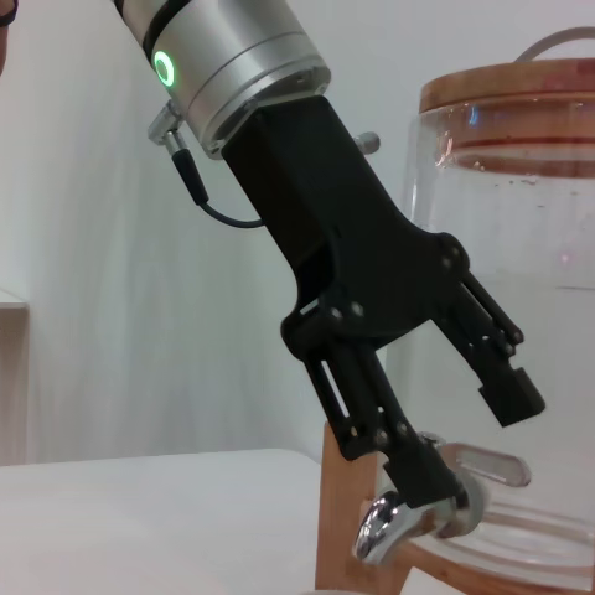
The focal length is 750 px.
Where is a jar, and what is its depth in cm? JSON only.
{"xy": [511, 160], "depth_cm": 30.9}
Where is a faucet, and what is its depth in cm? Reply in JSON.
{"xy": [389, 523], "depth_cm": 31.5}
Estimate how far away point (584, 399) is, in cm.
31.3
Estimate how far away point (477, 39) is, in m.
0.607
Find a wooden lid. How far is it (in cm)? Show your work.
Location: (588, 74)
Endpoints: (515, 64), (518, 95)
Size in pixels = √((518 - 515)² + (95 - 64)²) = 31 px
Actual size ≈ 1.2 cm
Depth = focal length · actual size / size in pixels = 750 · 1.2 / 31 = 29.0 cm
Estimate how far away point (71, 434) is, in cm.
145.8
